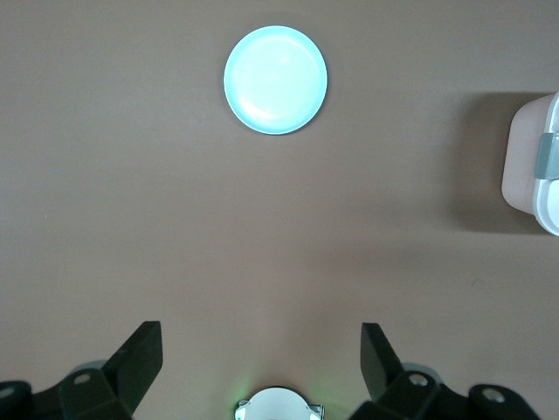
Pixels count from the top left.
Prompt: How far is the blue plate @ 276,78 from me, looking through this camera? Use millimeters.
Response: I'd estimate 614 millimeters.

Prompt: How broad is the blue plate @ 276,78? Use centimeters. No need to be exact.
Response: Just about 19 centimeters.

